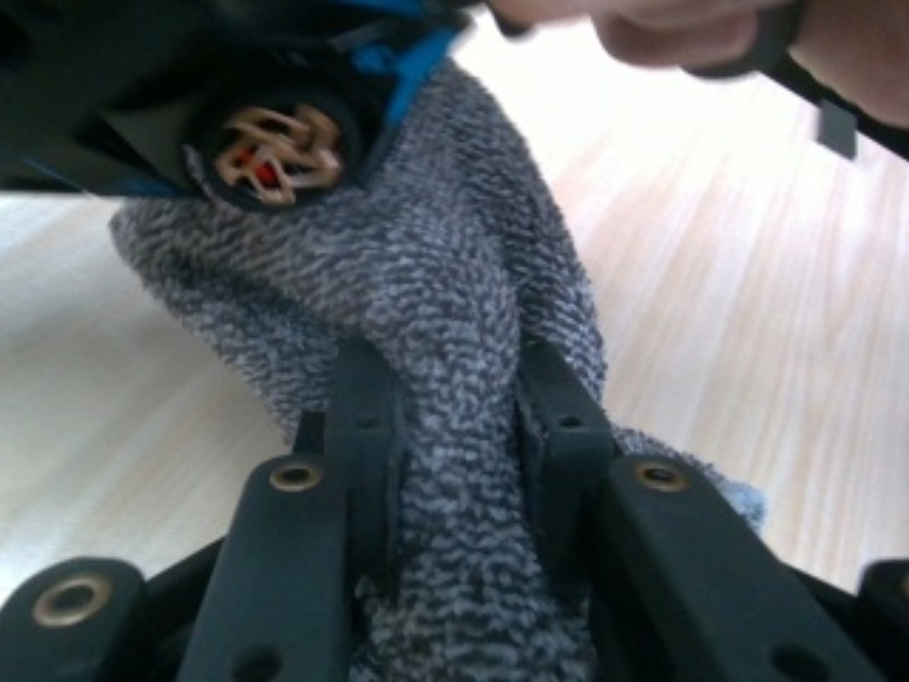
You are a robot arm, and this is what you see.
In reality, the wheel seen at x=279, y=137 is 0.020 m wide.
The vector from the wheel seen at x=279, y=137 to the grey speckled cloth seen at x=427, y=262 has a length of 0.028 m.
